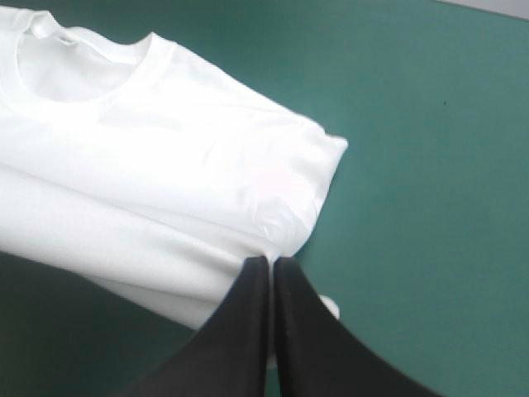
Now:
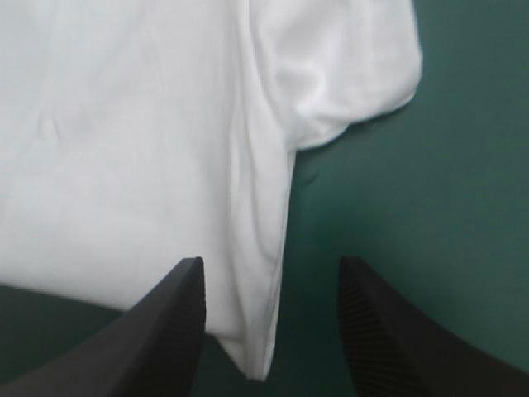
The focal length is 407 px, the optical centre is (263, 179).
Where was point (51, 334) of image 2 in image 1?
out of view
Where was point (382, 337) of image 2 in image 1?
on the gripper
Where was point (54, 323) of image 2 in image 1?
out of view
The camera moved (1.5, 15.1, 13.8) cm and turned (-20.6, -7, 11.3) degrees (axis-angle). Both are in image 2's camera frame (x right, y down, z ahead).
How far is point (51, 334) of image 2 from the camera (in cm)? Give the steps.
Match in image 1: out of view, so can't triangulate
Estimated depth ≈ 17.5 cm
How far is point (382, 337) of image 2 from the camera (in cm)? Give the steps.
Match in image 1: it moves with the camera, so can't triangulate
Estimated depth ≈ 8.2 cm
